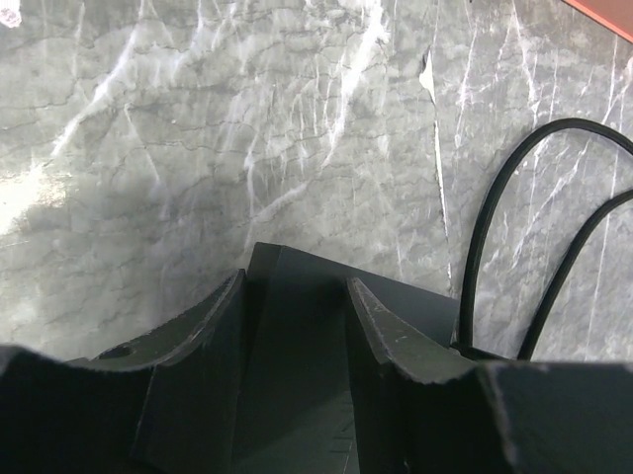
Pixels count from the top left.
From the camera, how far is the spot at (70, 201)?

0.127 m or so.

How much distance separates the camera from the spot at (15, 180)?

Estimated at 0.119 m.

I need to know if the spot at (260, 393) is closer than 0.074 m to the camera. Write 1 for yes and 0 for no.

0

